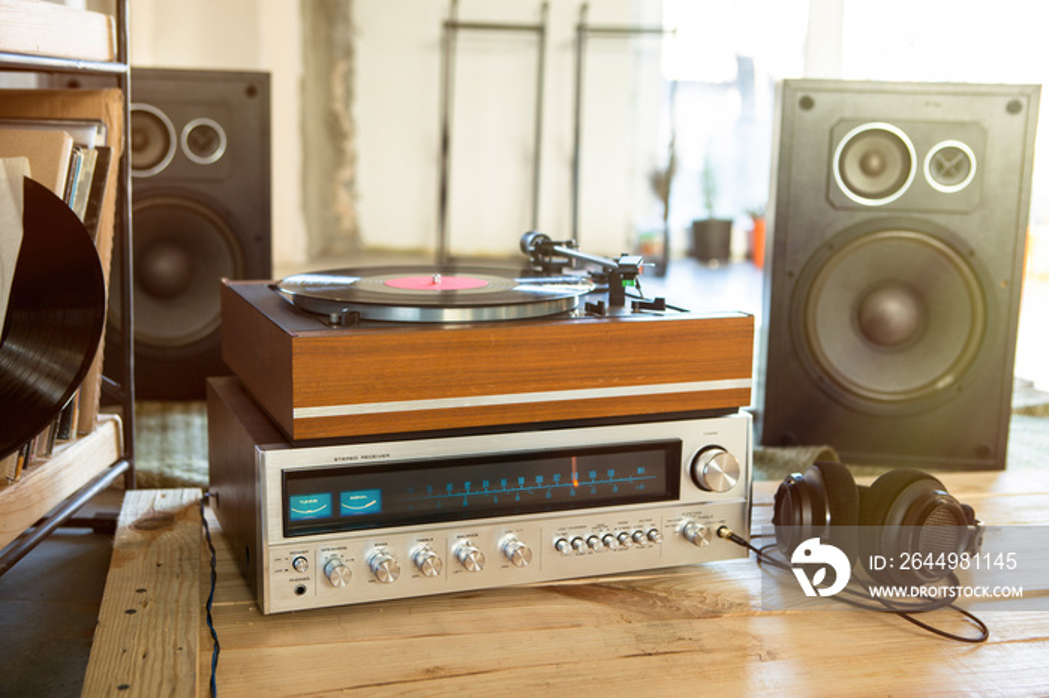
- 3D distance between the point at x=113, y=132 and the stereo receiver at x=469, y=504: 2 feet
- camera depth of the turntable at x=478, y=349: 4 feet
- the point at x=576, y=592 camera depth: 5 feet
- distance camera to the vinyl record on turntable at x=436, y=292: 5 feet
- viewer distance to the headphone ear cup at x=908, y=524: 5 feet
